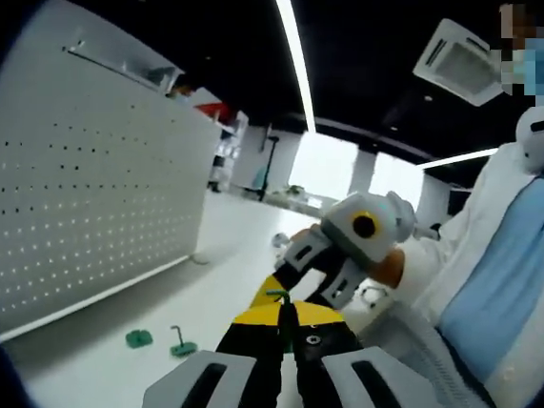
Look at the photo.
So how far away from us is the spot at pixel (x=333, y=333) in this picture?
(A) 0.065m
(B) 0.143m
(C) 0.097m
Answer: A
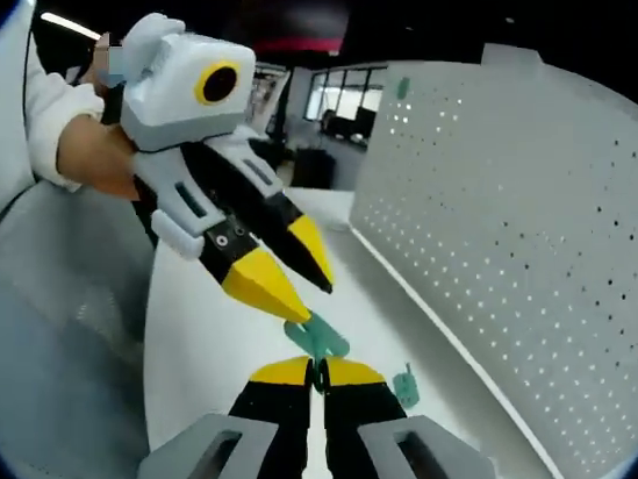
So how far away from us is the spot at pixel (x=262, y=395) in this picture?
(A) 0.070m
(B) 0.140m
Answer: A
